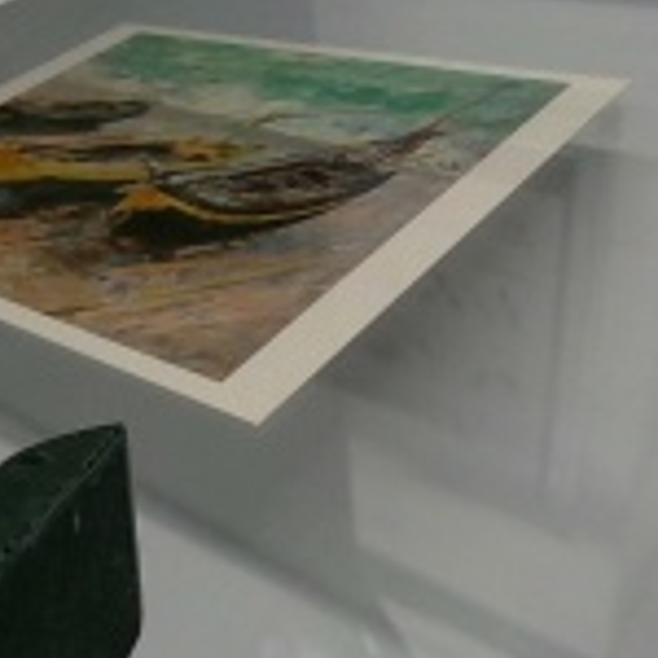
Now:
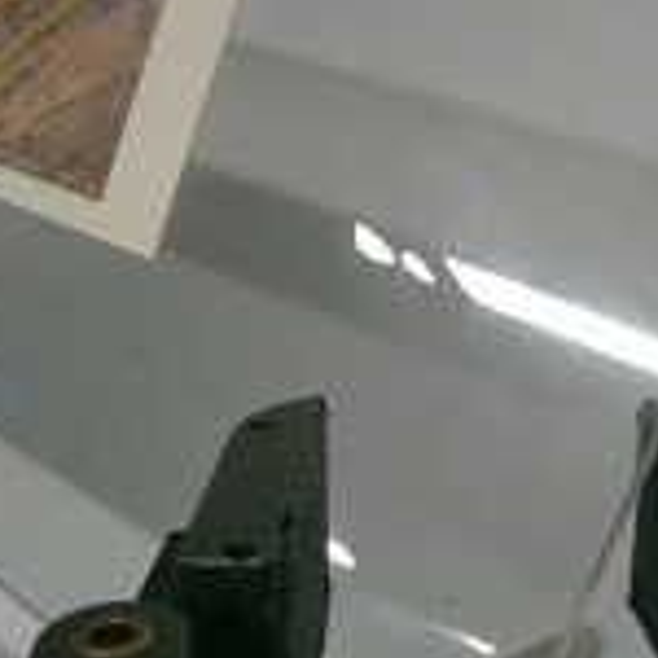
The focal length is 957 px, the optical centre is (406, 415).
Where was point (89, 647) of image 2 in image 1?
on the gripper
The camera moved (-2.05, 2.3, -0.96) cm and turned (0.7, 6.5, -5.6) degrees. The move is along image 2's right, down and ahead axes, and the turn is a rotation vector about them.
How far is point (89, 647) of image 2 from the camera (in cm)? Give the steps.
Match in image 1: it moves with the camera, so can't triangulate
Estimated depth ≈ 7.0 cm
